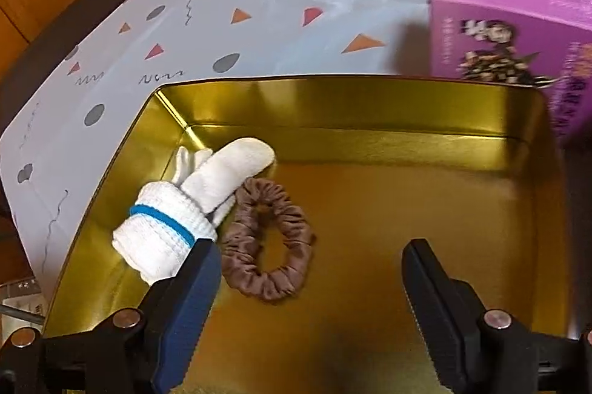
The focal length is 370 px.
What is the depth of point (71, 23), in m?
0.591
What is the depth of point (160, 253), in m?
0.192
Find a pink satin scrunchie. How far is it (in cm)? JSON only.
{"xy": [239, 246], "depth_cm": 21.2}
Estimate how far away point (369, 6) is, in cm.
33.3
